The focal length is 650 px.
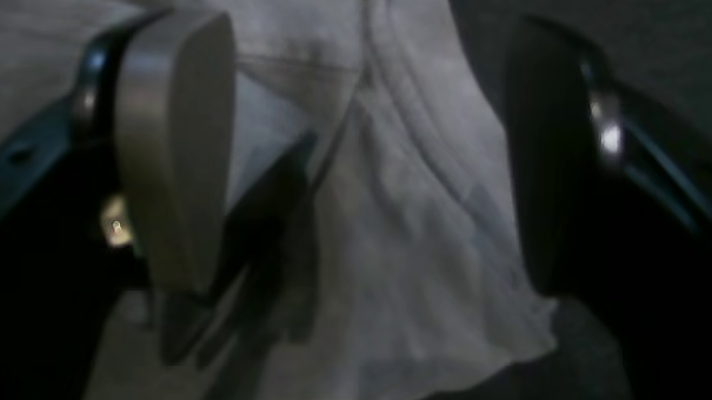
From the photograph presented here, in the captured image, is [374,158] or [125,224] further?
[374,158]

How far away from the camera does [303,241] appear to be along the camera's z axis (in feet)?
0.694

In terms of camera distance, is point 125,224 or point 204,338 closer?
point 125,224

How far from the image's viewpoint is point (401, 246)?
0.213 metres

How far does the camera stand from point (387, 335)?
0.701 ft

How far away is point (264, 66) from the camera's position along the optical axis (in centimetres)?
20.8

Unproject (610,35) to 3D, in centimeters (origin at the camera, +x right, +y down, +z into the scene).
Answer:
(8.7, -5.6, 21.5)

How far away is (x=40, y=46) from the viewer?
207 millimetres

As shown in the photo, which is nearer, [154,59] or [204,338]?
[154,59]

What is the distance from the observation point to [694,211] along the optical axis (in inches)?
2.76

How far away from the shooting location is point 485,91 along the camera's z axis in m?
0.213

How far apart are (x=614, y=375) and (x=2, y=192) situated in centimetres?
19.8

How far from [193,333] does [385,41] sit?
11.3 centimetres

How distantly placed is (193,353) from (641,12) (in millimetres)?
187

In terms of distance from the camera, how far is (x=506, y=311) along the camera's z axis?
0.702ft

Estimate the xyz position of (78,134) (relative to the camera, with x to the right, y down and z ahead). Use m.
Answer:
(-0.035, -0.008, 0.080)

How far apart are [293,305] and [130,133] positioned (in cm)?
13.7

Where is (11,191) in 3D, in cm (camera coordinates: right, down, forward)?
(-3.8, -0.1, 7.1)

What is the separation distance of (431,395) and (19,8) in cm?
18.4

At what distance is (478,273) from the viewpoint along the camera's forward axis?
0.213 metres

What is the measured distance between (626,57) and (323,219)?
0.382ft
